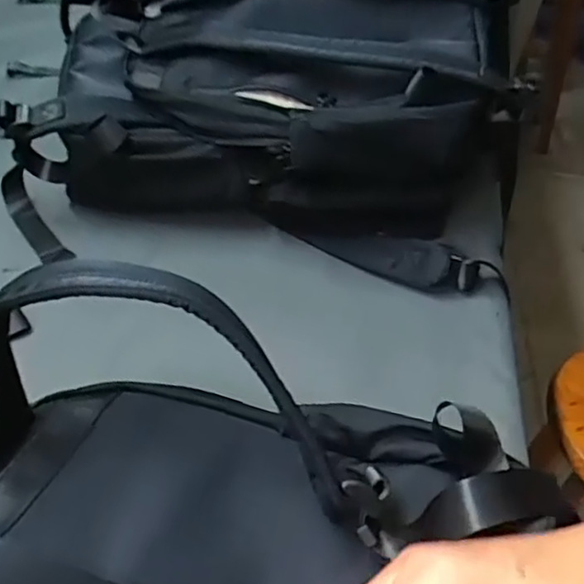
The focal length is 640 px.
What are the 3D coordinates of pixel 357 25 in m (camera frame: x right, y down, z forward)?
(0.074, -0.304, 0.726)

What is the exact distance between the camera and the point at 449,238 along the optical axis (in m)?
0.69

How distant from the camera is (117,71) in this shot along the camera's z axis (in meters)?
0.72

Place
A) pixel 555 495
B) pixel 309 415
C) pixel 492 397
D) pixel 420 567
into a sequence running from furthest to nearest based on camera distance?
pixel 492 397
pixel 309 415
pixel 555 495
pixel 420 567

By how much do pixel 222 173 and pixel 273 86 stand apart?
0.325ft

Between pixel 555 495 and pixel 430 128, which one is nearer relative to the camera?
pixel 555 495

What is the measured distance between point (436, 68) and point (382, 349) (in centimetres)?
26.1

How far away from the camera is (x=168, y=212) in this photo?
687 mm

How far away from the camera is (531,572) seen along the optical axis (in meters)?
0.19

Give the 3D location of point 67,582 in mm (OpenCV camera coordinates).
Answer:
(-85, 110, 247)

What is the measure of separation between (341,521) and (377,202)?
14.12 inches

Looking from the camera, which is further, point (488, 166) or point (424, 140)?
point (488, 166)

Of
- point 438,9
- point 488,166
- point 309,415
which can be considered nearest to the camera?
point 309,415

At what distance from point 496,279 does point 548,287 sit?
1461mm

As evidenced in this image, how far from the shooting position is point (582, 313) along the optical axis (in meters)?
1.98

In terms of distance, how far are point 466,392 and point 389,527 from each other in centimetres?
21.0

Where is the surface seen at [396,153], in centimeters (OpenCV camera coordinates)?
(9.6, -12.8, 59.1)

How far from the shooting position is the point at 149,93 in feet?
2.09

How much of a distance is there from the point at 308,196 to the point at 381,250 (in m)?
0.09

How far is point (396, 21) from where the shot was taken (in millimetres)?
723

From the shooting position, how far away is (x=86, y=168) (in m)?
0.64

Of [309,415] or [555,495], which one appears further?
[309,415]

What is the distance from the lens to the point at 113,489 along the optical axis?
1.356 feet
